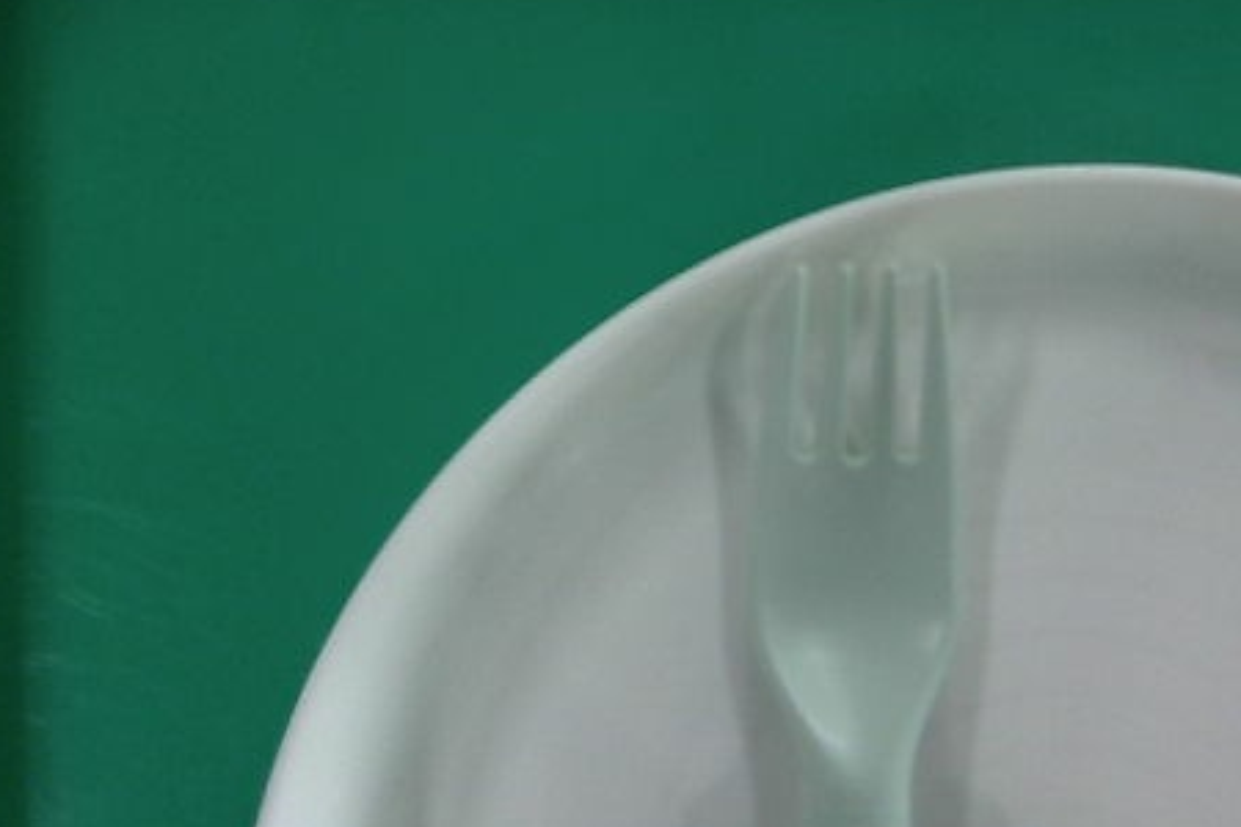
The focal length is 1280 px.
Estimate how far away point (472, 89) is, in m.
0.160
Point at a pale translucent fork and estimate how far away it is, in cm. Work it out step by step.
Location: (853, 486)
Edges: (751, 574), (955, 574)
Span in pixels = 955 − 751 = 204 px
Real span ≈ 2.4 cm
Distance = focal length × real span / span in pixels = 1280 × 2.4 / 204 = 15.1 cm
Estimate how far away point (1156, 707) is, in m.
0.153
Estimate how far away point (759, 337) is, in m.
0.149
